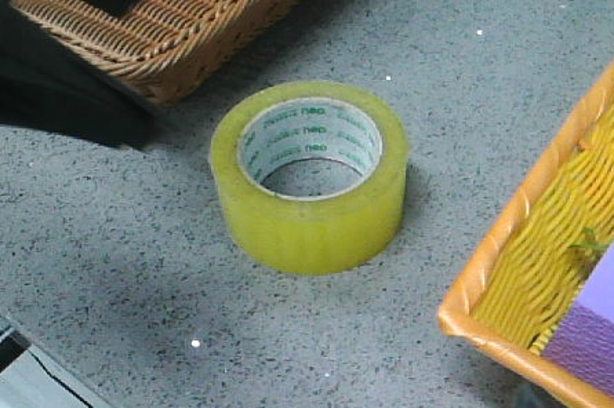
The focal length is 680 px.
Operator: Would a gripper nudging the brown basket at column 182, row 36 straight to the image's vertical midline push it left or right?
Robot: right
Operator: Rotating the image by a half turn, which half holds the brown basket at column 182, row 36, right or left?
Robot: right
